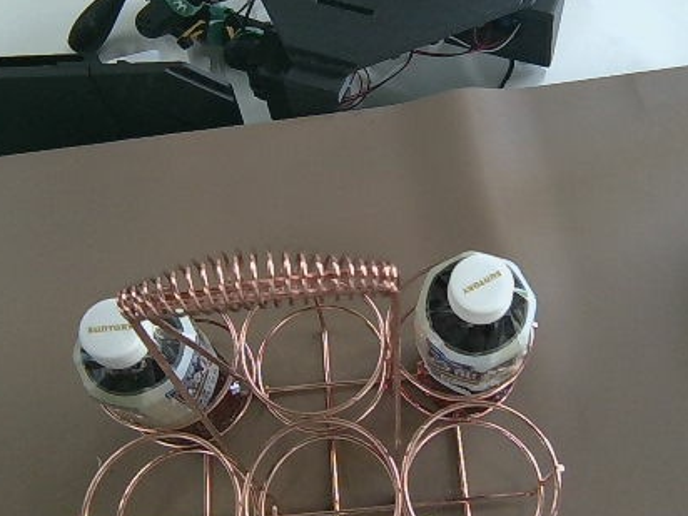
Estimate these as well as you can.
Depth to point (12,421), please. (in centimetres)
roughly 56.9 cm

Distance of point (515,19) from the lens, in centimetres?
roughly 70.9 cm

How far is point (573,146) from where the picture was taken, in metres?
roughly 0.627 m

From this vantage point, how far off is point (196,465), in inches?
roughly 21.6 in

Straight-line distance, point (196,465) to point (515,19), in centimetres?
roughly 47.6 cm

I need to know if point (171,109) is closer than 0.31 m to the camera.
no

